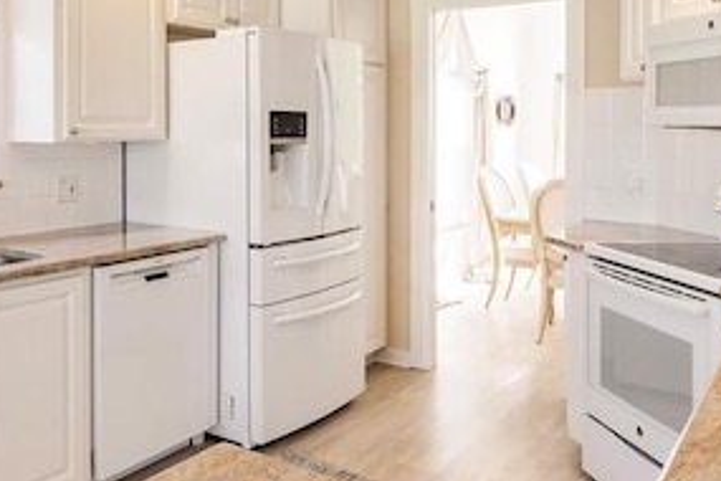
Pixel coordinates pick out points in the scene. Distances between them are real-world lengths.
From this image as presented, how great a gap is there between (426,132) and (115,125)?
5.97 feet

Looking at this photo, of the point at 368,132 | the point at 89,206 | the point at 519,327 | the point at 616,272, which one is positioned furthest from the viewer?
the point at 519,327

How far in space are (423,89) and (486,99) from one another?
3.36 metres

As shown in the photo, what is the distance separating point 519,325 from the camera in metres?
5.37

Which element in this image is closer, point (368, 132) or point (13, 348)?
point (13, 348)

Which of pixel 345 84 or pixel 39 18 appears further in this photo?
pixel 345 84

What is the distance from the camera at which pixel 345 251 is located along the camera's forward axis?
11.8 ft

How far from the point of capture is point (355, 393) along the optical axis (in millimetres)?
3806

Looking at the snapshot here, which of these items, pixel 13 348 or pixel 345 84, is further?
pixel 345 84

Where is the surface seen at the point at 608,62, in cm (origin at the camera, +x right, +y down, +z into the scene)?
(113, -84, 361)

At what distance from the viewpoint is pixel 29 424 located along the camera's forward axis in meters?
2.46

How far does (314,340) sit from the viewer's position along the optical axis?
3490 mm

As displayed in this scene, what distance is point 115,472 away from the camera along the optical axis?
2.81 meters

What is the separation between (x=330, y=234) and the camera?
3482 millimetres

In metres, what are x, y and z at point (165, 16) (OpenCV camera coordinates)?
(-0.86, -0.98, 3.16)

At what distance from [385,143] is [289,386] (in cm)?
153

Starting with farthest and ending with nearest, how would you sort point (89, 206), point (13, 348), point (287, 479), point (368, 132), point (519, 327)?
point (519, 327), point (368, 132), point (89, 206), point (13, 348), point (287, 479)

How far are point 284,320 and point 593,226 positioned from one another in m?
1.42

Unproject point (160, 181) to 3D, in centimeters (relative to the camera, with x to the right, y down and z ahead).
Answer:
(-91, -27, 334)

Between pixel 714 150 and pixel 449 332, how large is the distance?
2.35 meters

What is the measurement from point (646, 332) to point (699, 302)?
1.05 feet

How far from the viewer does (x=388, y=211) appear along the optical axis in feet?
14.1

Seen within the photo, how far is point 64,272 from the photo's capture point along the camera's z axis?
2.52 meters
